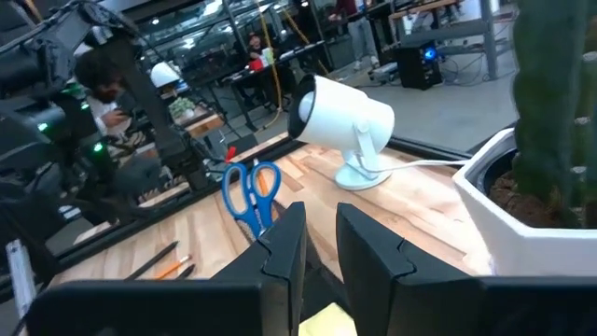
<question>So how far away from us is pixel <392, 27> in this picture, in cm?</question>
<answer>380.2</answer>
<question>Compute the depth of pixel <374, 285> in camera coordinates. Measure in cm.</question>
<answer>7.2</answer>
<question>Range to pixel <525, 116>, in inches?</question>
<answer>7.3</answer>
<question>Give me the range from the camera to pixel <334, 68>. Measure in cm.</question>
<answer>452.7</answer>
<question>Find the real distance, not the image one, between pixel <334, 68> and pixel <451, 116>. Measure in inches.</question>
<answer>91.7</answer>
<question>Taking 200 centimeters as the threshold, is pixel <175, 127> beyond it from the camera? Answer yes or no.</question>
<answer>no</answer>
